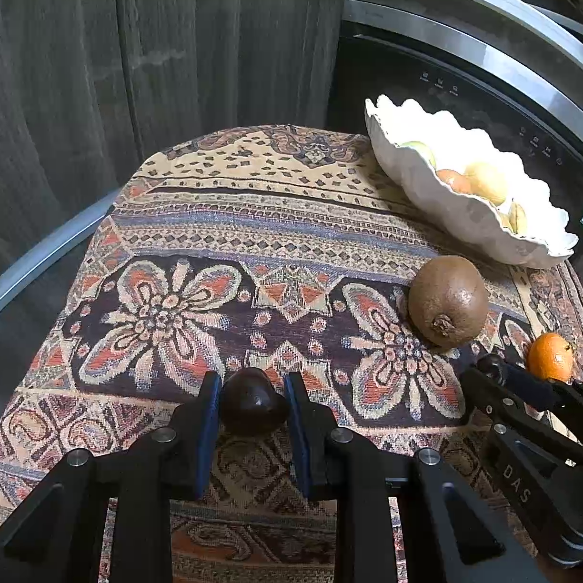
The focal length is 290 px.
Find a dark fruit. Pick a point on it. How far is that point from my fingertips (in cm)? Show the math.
Where the fingertips would meet: pixel (251, 382), depth ≈ 13.1 cm
Dark fruit: pixel (254, 407), depth ≈ 10.0 cm
Ahead = object depth - fingertip depth = 10.0 - 13.1 = -3.1 cm
Right of the fingertips ≈ 0.1 cm
Down from the fingertips ≈ 0.1 cm
Straight-line distance = √(ahead² + right² + down²) = √((-3.1)² + 0.1² + 0.1²) = 3.1 cm
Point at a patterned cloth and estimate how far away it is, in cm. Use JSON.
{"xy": [208, 211], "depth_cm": 21.8}
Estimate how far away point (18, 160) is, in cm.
19.2
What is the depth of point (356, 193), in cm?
25.0
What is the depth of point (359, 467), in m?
0.06
